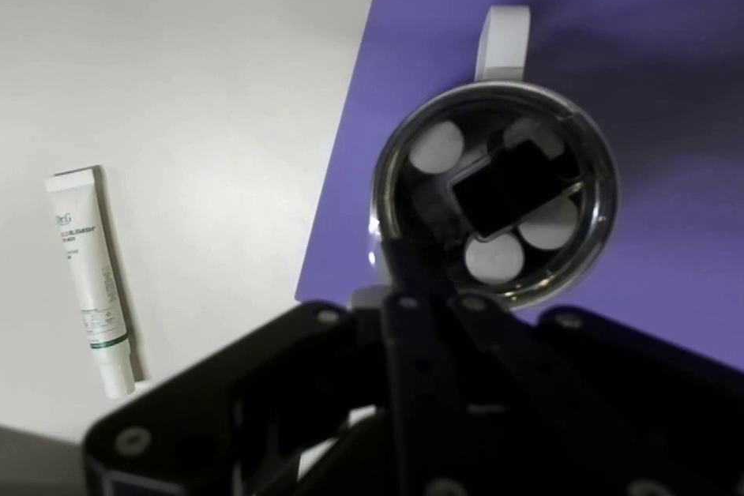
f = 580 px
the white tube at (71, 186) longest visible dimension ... 0.143 meters.
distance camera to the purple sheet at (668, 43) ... 0.273 meters.
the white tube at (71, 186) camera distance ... 0.352 meters.
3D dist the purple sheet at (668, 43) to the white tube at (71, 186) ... 0.329 meters.
